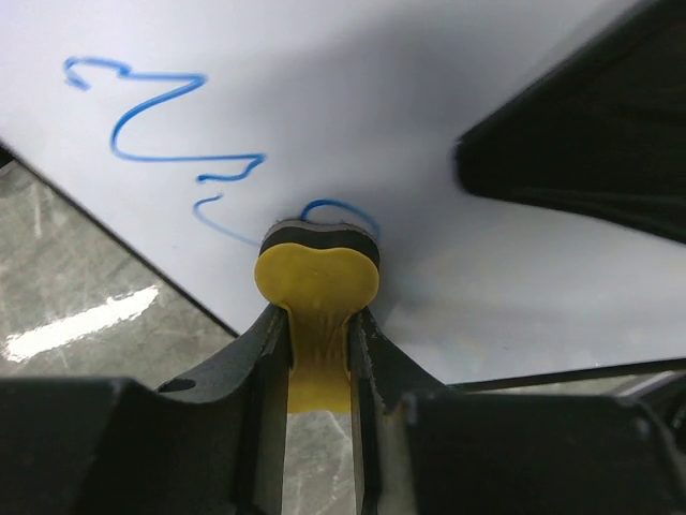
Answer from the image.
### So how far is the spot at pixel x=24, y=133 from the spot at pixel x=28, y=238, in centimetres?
6.4

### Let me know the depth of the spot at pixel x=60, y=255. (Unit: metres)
0.199

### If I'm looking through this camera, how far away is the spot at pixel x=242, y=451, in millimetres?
71

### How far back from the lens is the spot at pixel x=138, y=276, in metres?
0.211

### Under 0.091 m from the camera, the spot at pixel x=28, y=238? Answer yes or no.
No

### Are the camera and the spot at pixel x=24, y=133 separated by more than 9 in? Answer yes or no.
No

